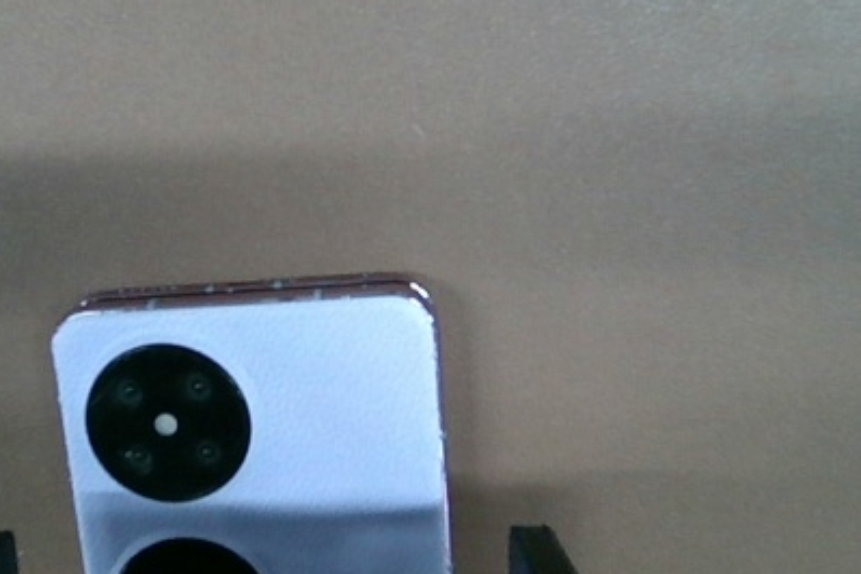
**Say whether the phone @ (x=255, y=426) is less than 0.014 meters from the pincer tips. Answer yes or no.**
no

